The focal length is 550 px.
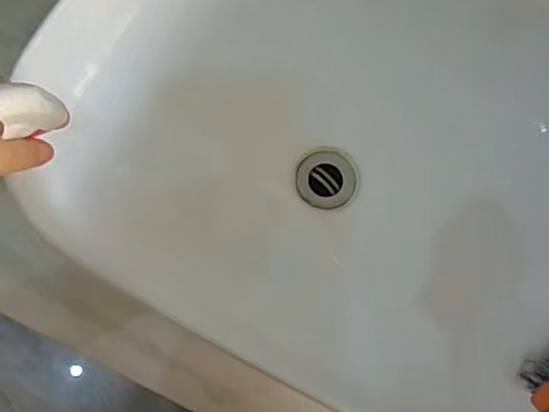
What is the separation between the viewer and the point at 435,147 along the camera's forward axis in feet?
1.758

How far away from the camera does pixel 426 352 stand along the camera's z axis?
464 millimetres

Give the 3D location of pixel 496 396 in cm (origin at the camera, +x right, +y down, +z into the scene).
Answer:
(17.9, 15.4, 41.9)

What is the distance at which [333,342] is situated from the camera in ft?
1.543

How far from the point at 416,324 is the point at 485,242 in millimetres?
98

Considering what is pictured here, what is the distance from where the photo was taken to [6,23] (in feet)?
2.128

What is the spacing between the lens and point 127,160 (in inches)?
20.18

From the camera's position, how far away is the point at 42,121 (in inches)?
13.95

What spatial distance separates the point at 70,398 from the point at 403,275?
991 millimetres

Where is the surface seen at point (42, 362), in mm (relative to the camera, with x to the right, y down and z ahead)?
(-538, 368, 1234)

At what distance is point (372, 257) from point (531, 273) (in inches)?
5.49

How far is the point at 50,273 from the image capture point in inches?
20.92

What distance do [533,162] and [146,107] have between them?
13.92 inches

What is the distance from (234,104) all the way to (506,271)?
0.300 meters

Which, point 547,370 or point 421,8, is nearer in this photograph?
point 547,370

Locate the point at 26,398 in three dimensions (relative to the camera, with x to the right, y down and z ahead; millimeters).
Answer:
(-572, 447, 1217)

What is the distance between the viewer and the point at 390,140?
0.550 metres

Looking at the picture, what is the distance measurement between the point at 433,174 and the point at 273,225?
0.530 feet

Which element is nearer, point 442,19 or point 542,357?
point 542,357

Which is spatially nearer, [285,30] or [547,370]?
[547,370]

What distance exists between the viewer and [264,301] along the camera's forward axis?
48.4 cm
